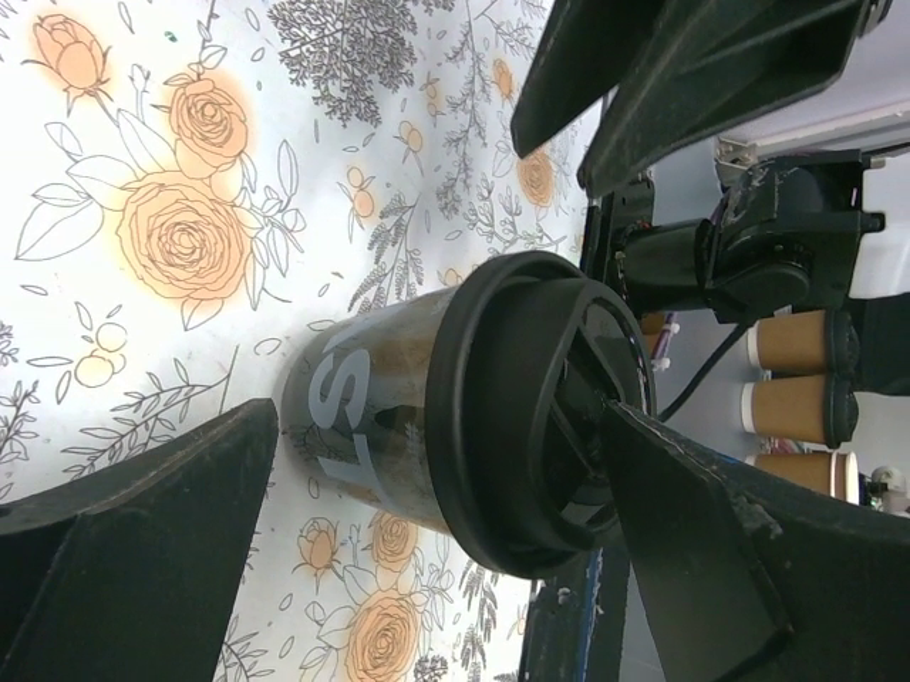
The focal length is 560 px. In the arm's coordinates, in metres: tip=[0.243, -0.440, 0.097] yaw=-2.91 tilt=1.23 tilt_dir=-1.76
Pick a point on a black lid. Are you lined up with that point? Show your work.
Black lid: pixel (538, 344)
Going straight down, the gripper lands at: (319, 416)
Offset right in the picture: about -0.003 m
Offset up in the picture: about 0.015 m
Picture right, in the arm's axes = (cos(yaw), sin(yaw)) = (cos(-2.91), sin(-2.91)) = (-0.973, -0.230)
Picture up, in the arm's axes = (-sin(yaw), cos(yaw)) = (0.230, -0.973)
Move = offset right * picture right + offset up * picture up = -0.003 * (-0.973, -0.230) + 0.015 * (0.230, -0.973) = (0.006, -0.014) m
New position = tip + move = (0.243, -0.440) + (0.006, -0.014) = (0.249, -0.454) m
Distance to move = sqrt(0.006^2 + (-0.014)^2) = 0.015 m
Lined up (within 0.02 m)? 0.015 < 0.02, so yes
